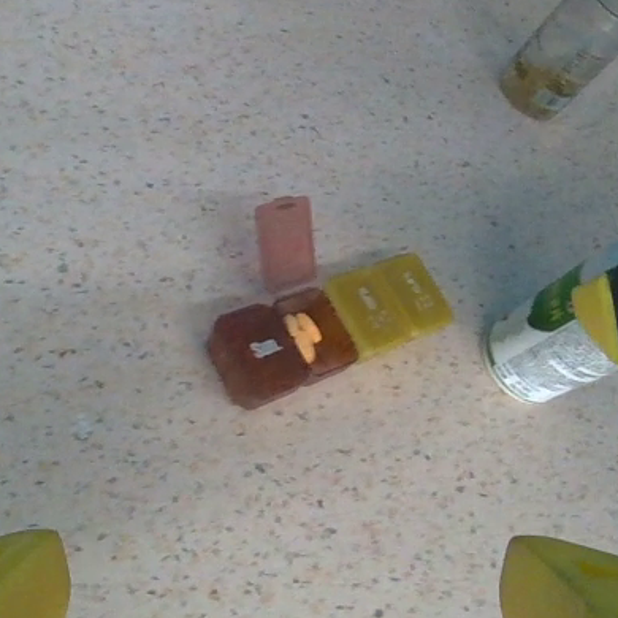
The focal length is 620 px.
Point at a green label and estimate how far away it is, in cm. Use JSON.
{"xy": [550, 314], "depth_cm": 28.1}
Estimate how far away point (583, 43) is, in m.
0.384
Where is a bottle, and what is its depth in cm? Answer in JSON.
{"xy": [588, 26], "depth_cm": 37.9}
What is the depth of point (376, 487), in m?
0.269
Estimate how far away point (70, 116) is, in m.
0.296
